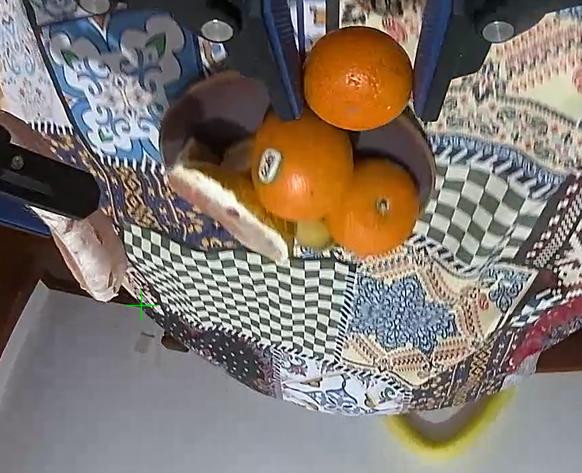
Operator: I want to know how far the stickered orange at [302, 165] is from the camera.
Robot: 21.1 centimetres
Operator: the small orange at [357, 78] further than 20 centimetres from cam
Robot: No
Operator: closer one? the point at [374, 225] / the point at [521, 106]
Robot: The point at [521, 106]
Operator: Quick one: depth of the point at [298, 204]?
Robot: 22.4 centimetres
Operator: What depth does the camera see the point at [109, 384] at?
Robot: 165.4 centimetres
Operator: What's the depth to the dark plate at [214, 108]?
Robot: 25.6 centimetres
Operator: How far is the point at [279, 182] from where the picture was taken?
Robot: 21.6 centimetres
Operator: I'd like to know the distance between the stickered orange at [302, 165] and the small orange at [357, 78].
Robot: 10.6 centimetres
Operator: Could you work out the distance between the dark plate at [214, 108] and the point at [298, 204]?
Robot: 9.1 centimetres
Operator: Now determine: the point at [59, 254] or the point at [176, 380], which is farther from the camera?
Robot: The point at [59, 254]
